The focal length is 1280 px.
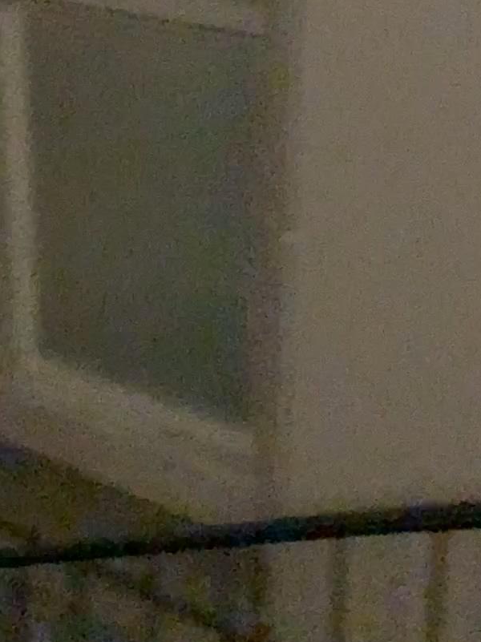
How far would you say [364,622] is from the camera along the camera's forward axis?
2060 mm

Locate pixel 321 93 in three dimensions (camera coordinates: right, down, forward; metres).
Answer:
(0.11, -0.31, 1.74)

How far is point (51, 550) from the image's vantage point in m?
2.45

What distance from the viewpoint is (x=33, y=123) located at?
2.42m

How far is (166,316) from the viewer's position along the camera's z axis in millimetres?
2418

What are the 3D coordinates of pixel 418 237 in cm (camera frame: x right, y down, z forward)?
(24, -11, 174)

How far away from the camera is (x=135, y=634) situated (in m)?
2.58

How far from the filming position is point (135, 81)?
2.25 meters

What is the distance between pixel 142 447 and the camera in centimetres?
255

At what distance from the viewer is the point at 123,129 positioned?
2.30 m

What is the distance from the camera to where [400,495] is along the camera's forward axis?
1.92m
